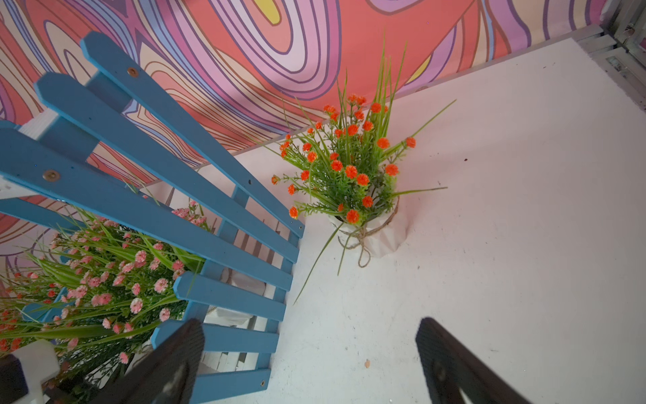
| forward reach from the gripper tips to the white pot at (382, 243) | 154 mm |
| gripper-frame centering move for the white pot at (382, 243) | right 80 mm, down 70 mm |
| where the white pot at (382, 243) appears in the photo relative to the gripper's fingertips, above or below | above |
